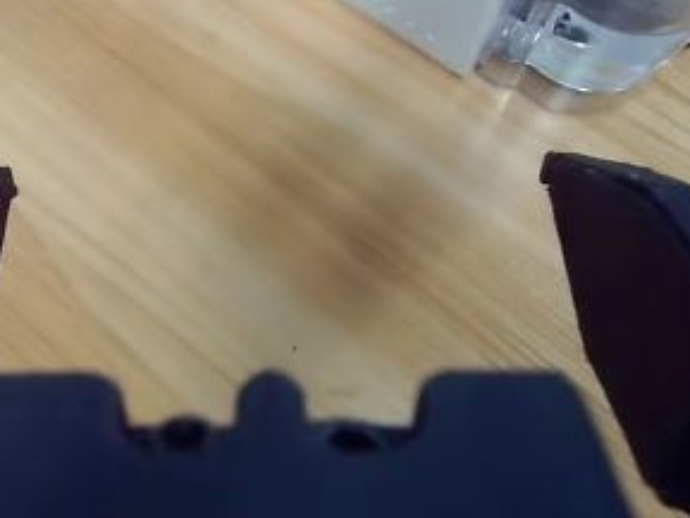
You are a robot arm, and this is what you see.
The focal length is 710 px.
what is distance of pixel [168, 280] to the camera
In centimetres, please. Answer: Looks like 32.8 cm.
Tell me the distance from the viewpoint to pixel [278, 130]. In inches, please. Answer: Approximately 13.5 in.
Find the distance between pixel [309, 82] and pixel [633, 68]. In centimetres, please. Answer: I get 14.4 cm.
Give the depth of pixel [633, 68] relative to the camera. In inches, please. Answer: I'd say 11.7 in.
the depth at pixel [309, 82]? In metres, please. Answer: Somewhere near 0.347 m.
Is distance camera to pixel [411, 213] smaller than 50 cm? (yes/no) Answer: yes
